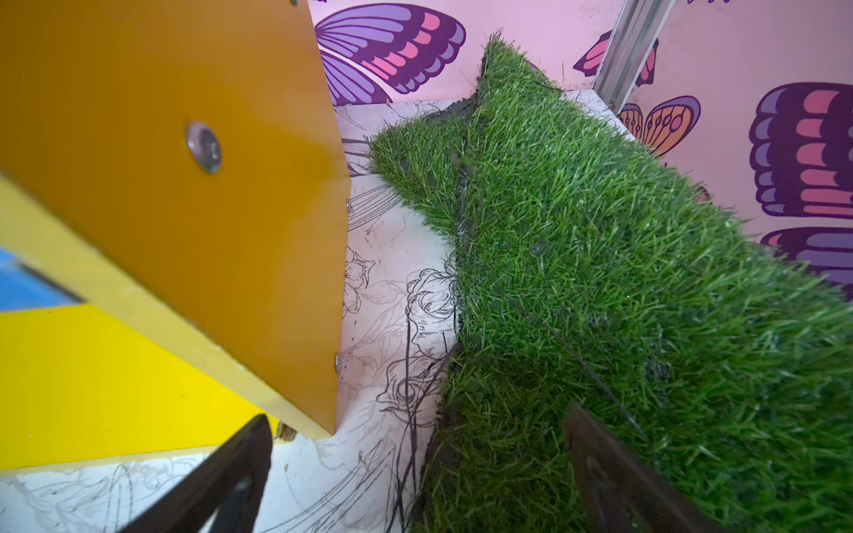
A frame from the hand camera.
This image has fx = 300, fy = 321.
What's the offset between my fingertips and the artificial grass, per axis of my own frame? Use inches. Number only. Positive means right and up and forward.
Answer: (3.5, 0.8, 2.4)
